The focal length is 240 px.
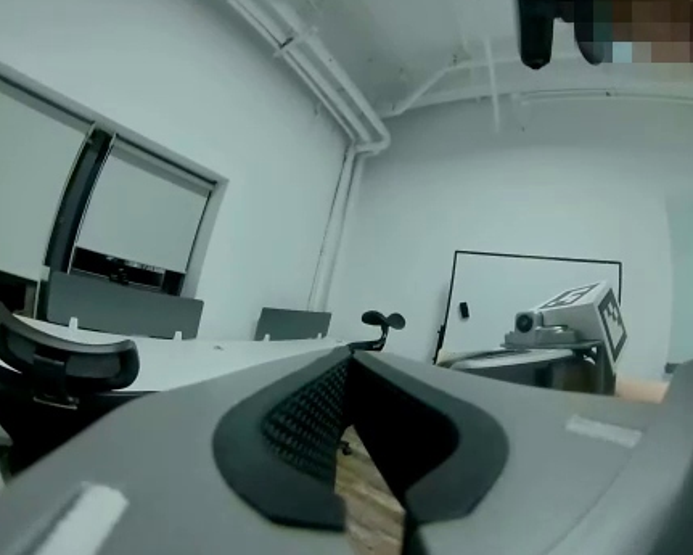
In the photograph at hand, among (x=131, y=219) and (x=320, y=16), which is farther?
(x=320, y=16)

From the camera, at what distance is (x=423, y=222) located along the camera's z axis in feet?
7.109

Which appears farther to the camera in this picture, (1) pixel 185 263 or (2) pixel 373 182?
(2) pixel 373 182

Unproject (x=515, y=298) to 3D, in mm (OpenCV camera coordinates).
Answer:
(1191, 187, 1539)

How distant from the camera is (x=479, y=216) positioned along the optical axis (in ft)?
6.323

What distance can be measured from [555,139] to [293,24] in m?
2.461

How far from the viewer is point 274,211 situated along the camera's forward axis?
1779mm

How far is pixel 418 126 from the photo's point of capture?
2322 mm

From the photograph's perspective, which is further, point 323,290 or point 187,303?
point 323,290

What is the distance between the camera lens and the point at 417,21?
1399mm

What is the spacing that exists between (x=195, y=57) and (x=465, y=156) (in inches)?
94.88

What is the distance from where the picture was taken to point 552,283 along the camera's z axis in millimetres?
1424

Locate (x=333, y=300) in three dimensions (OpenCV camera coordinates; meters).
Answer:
(-0.127, 0.225, 2.421)

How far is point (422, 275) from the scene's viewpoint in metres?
2.116

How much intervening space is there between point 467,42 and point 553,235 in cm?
194.3

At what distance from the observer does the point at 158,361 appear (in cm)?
95.5

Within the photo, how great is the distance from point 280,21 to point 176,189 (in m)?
1.401

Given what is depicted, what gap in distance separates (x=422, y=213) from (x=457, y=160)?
66.4 centimetres

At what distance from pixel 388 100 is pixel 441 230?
1.611 meters

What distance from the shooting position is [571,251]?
5.016 ft

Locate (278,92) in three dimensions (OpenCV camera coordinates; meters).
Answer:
(-0.562, -1.469, 1.560)
